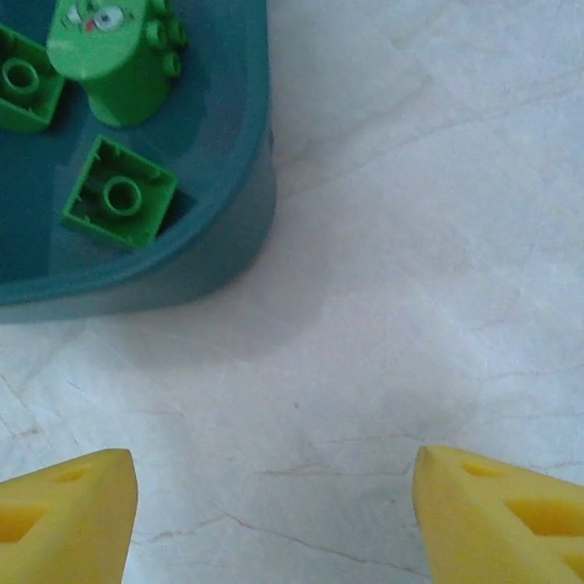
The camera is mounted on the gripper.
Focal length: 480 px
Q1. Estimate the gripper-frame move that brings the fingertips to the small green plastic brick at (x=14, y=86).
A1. 11.0 cm left, 6.1 cm up, 15.4 cm forward.

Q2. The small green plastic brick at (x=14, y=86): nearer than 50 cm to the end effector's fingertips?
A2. Yes.

